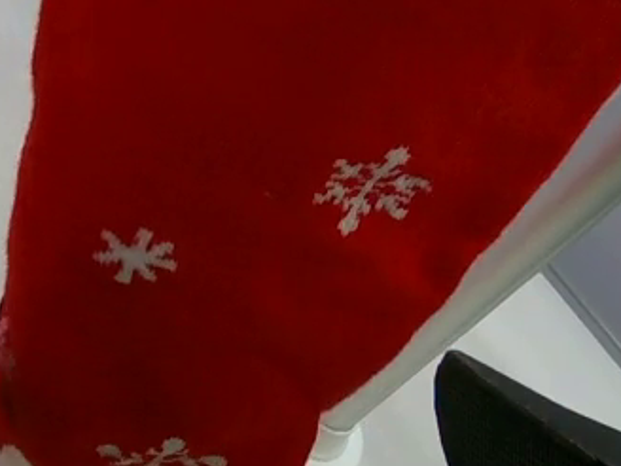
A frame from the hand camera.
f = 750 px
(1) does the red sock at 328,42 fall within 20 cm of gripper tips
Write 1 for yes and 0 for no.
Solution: 1
